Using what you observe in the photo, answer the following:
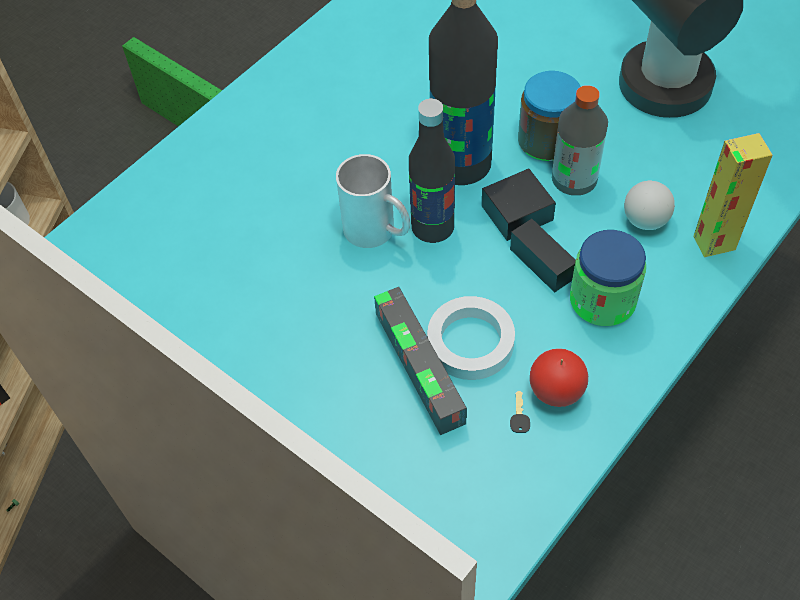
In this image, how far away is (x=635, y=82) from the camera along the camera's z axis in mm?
1525

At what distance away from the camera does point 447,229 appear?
4.615ft

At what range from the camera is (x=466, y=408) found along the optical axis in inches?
48.38

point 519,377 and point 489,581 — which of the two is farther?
point 519,377

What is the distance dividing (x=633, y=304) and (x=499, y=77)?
46.9 cm

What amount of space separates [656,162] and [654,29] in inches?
7.33

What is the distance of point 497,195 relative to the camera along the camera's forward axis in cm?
141.0

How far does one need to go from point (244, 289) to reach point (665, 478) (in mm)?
1147

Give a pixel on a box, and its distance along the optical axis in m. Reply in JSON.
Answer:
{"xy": [517, 202], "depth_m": 1.402}

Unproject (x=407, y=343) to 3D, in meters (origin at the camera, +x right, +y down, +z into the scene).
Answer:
(0.009, 0.054, 1.281)

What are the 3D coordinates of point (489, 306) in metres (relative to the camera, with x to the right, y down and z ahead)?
(0.115, 0.008, 1.330)

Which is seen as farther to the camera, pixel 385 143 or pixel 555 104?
pixel 385 143

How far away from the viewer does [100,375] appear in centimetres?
121.9

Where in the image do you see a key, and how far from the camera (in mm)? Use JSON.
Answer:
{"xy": [519, 417], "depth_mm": 1264}

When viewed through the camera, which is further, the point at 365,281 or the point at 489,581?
the point at 365,281

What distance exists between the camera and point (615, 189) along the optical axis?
4.789ft

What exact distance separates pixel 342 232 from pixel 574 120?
1.144 feet

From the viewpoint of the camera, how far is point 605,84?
1574mm

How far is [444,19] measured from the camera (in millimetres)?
1273
